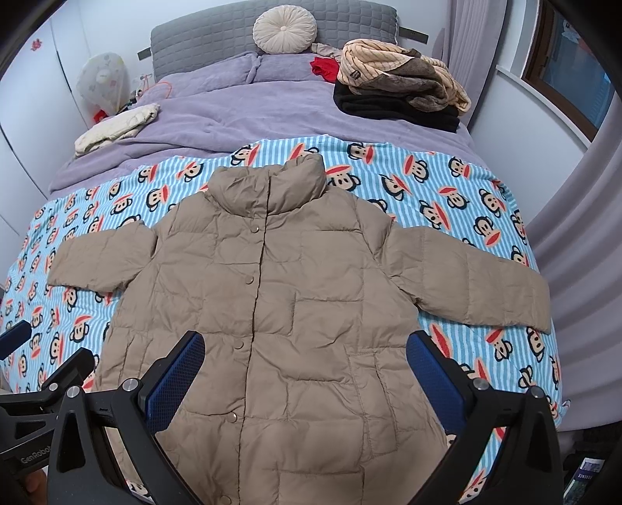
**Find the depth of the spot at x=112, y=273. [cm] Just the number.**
37.5

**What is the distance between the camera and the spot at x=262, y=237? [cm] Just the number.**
41.4

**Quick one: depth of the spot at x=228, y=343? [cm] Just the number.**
31.7

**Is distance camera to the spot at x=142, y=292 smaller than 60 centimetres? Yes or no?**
yes

